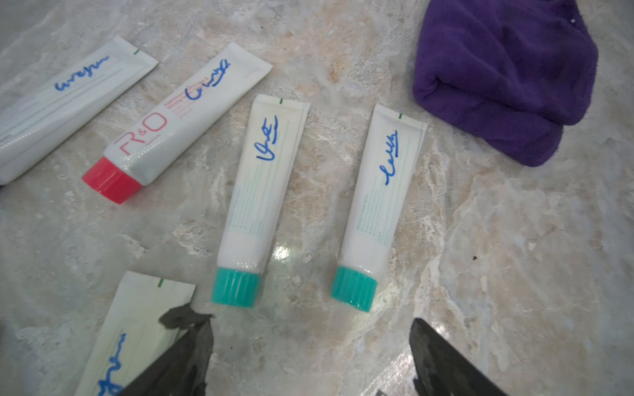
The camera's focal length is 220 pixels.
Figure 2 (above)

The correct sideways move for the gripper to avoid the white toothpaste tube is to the right.
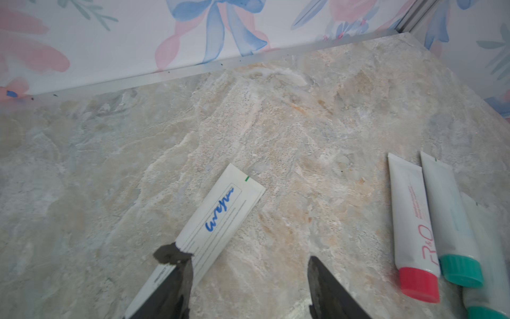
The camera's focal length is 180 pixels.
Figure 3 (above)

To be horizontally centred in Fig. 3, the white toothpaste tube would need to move left.
